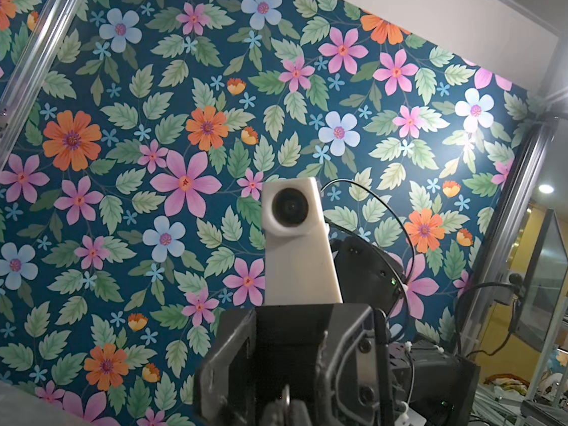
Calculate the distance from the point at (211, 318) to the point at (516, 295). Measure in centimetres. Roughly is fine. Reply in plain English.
In the real scene, the point at (211, 318) and the point at (516, 295) are separated by 57 centimeters, point to point.

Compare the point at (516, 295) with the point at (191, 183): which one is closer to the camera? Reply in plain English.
In the depth comparison of the point at (516, 295) and the point at (191, 183), the closer one is the point at (516, 295).

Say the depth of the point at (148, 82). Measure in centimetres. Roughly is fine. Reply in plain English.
From the viewpoint of this photo, the point at (148, 82) is 72 centimeters away.

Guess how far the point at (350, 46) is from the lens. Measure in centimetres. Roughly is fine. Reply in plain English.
The range from the camera to the point at (350, 46) is 73 centimeters.

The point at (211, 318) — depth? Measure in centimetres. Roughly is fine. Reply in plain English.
The point at (211, 318) appears at a camera distance of 70 centimeters.

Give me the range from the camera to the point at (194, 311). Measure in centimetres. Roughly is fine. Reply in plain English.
The camera sees the point at (194, 311) at a depth of 70 centimeters.

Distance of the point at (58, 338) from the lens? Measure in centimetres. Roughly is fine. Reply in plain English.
The point at (58, 338) sits 68 centimeters from the camera.

